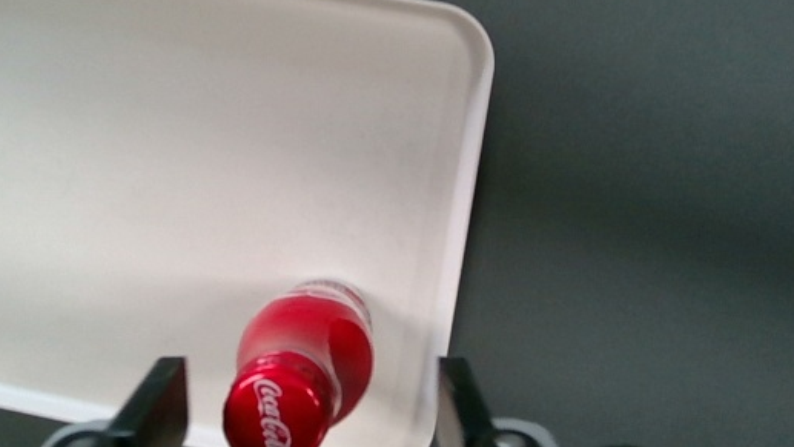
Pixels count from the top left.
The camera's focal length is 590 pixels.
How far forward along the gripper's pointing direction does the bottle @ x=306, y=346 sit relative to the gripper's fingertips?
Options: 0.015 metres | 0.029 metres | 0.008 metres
0.029 metres
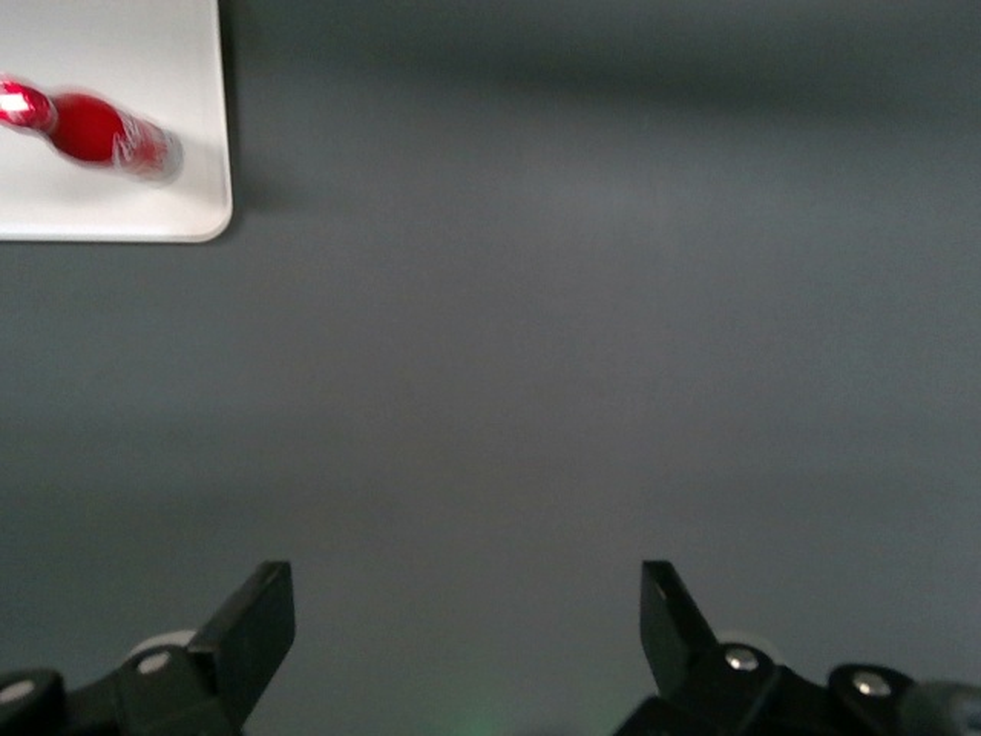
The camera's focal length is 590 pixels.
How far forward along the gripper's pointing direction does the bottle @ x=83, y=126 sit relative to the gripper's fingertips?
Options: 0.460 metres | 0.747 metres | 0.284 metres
0.284 metres
